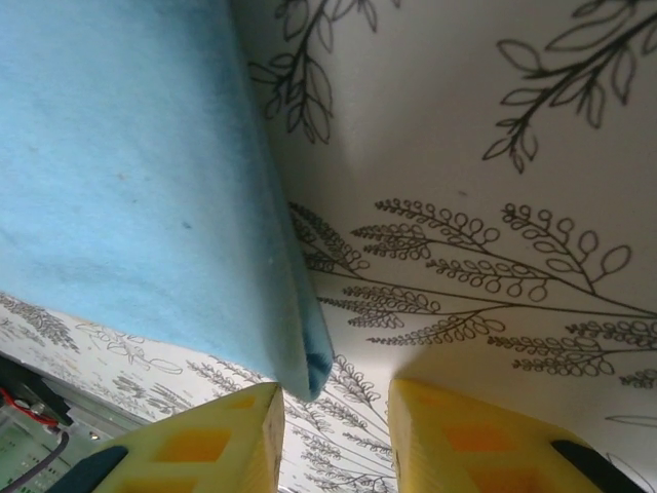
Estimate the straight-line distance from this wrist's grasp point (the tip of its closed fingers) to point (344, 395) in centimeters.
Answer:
1.4

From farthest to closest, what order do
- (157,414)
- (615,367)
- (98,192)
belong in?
(157,414), (98,192), (615,367)

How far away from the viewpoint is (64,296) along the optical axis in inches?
5.11

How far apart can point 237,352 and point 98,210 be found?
0.152 feet

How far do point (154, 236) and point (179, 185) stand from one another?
0.02 metres

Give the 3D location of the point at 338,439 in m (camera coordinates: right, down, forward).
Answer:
(0.002, 0.061, 0.127)

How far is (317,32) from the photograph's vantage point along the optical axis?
0.162ft

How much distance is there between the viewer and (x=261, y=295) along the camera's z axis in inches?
3.05

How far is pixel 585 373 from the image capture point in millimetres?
65

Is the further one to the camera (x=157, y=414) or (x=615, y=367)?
(x=157, y=414)

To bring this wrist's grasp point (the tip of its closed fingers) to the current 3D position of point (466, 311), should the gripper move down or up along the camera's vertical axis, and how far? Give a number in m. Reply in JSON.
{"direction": "up", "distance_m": 0.024}

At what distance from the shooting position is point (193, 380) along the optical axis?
151mm

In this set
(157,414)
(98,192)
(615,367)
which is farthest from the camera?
(157,414)

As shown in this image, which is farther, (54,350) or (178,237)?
(54,350)

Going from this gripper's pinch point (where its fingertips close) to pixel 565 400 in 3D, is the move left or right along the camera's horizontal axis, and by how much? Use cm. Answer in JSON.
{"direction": "right", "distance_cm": 4.1}

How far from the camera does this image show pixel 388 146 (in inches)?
2.17

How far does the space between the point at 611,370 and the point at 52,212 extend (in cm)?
11.9

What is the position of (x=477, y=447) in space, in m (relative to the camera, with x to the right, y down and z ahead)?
(0.026, 0.036, 0.070)

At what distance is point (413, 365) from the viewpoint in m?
0.09

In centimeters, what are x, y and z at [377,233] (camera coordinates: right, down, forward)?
(0.8, -0.2, 6.6)

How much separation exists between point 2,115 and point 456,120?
85mm

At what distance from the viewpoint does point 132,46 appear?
0.181 feet

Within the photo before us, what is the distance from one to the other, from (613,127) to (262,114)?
0.149ft

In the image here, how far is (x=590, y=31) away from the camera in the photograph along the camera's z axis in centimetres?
3.8

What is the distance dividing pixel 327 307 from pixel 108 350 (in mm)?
140

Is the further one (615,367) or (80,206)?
(80,206)

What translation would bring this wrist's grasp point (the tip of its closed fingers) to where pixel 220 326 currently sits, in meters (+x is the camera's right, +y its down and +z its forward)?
(-0.028, -0.016, 0.004)
